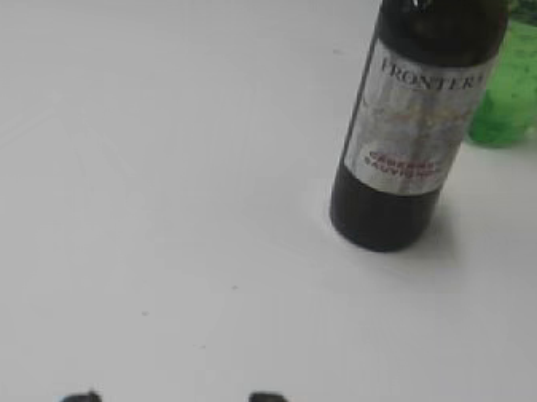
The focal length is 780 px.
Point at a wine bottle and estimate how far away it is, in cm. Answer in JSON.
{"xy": [443, 13], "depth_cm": 34.9}
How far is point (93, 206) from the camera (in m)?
0.484
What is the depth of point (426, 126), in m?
0.383
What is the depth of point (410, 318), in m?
0.427
